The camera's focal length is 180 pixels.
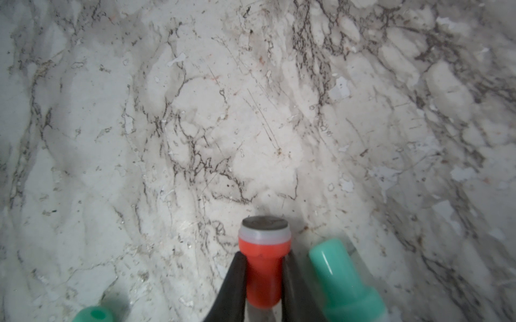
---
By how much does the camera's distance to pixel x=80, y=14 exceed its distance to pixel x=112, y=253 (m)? 0.053 m
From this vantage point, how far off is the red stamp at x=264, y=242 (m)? 0.083 m
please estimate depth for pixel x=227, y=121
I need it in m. 0.123 m
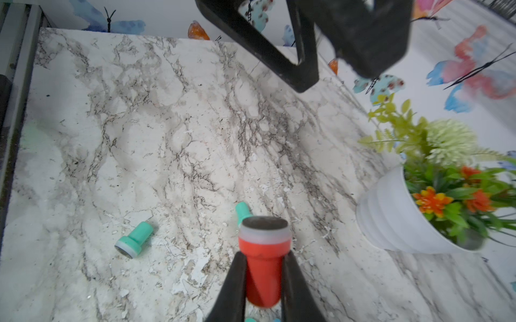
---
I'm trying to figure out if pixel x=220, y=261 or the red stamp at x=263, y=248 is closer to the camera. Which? the red stamp at x=263, y=248
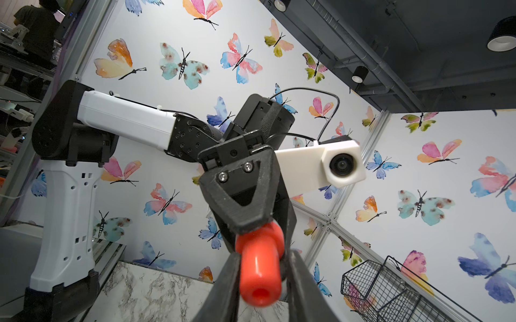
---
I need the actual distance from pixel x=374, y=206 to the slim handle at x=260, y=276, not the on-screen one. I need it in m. 0.808 m
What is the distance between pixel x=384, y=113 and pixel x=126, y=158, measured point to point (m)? 1.046 m
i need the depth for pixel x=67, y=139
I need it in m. 0.276 m
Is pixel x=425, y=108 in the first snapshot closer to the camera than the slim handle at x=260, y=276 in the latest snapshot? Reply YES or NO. NO
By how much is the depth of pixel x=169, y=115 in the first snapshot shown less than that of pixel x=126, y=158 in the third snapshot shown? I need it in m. 0.446 m
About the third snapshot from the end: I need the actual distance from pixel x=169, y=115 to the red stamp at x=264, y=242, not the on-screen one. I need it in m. 0.104 m
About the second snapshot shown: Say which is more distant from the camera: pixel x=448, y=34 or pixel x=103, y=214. pixel x=448, y=34
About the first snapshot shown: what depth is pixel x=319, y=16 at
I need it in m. 0.137 m
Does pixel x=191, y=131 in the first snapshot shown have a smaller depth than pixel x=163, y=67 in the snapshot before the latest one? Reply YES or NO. YES
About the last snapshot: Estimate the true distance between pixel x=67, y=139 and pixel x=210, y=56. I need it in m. 0.459 m
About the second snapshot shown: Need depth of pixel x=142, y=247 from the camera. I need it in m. 0.219 m
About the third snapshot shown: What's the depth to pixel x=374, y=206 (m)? 0.722 m
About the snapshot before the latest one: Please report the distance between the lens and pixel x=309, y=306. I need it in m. 0.062 m
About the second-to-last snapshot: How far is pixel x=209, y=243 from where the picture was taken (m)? 0.242 m
